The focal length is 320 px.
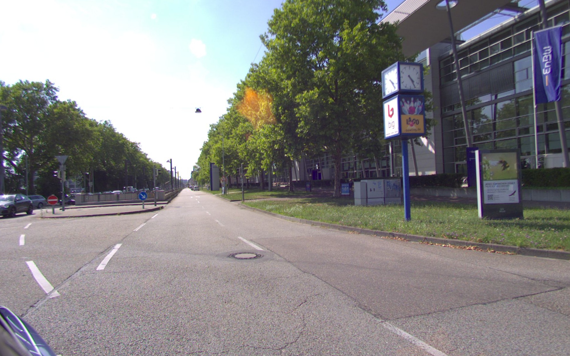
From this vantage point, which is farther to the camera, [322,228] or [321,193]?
[321,193]

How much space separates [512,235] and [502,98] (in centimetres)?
3235

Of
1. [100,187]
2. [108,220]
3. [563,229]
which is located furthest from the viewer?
[100,187]

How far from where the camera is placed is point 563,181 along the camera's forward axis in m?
17.7

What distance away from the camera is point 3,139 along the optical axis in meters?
40.0

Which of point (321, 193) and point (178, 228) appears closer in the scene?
point (178, 228)

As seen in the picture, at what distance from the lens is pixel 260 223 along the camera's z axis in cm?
1344

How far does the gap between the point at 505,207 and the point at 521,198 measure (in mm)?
615

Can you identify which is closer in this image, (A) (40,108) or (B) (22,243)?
(B) (22,243)

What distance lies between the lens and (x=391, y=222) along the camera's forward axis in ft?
36.5

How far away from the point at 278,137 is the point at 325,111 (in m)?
4.72

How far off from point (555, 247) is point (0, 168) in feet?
169

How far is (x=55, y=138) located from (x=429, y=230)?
47190mm

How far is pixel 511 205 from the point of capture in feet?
36.2

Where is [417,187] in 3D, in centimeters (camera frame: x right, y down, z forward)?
(1147, 78, 2779)

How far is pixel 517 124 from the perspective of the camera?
125ft

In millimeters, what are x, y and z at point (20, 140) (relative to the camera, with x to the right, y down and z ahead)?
(-36837, -5149, 43359)

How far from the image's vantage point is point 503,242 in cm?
742

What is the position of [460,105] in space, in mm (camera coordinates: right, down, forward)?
(16698, -6745, 30418)

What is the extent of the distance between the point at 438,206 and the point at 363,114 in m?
10.4

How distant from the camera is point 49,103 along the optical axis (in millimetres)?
44977

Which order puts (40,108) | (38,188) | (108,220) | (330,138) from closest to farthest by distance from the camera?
(108,220) → (330,138) → (40,108) → (38,188)

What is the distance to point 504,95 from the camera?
110 ft
